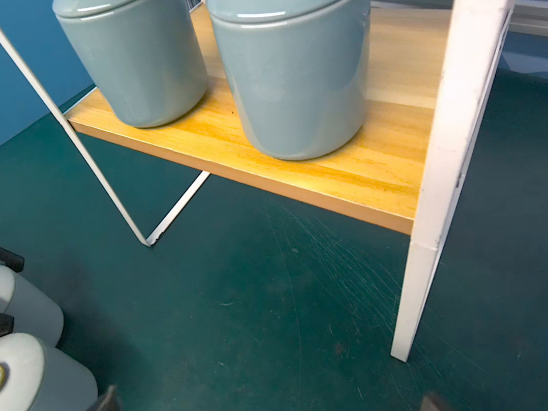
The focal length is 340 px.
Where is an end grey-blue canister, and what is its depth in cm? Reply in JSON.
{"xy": [118, 3], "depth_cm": 19.1}
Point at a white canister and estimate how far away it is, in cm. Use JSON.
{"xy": [20, 391], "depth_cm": 23.6}
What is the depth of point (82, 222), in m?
0.457
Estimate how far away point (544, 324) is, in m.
0.277
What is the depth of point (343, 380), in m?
0.281
